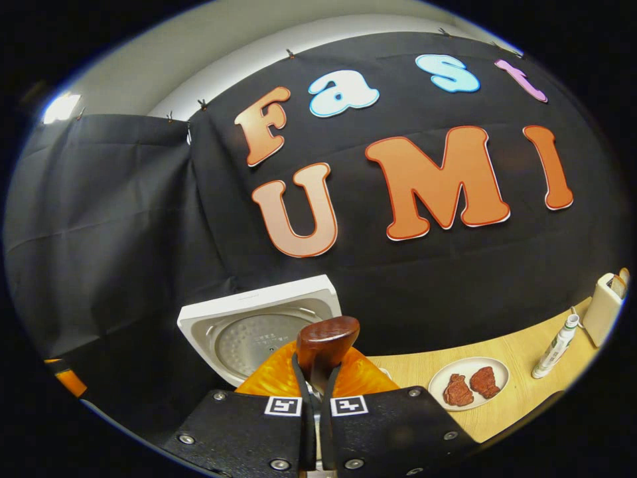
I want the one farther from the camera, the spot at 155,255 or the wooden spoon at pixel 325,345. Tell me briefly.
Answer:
The spot at 155,255 is deeper.
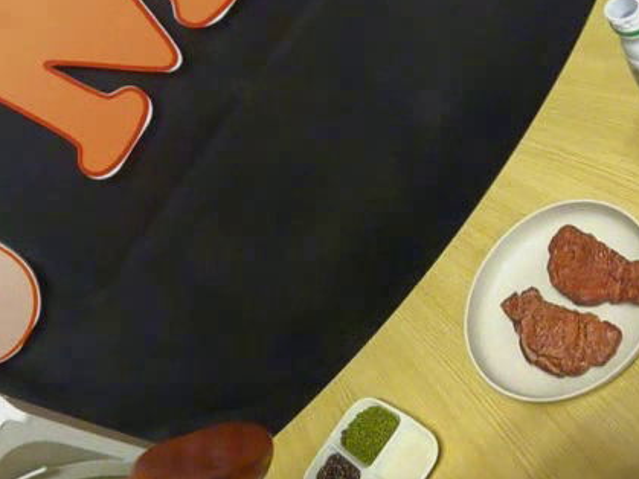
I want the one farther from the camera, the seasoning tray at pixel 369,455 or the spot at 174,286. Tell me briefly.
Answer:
The spot at 174,286 is deeper.
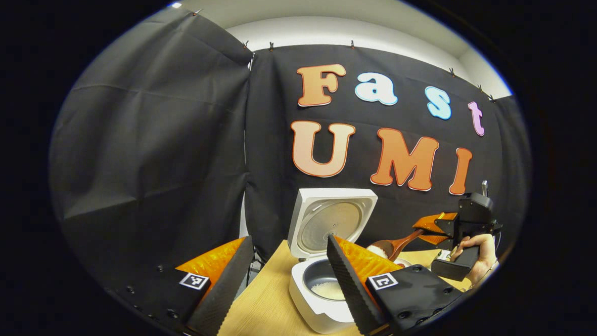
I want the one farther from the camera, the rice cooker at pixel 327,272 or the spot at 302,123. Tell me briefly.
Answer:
The spot at 302,123 is deeper.
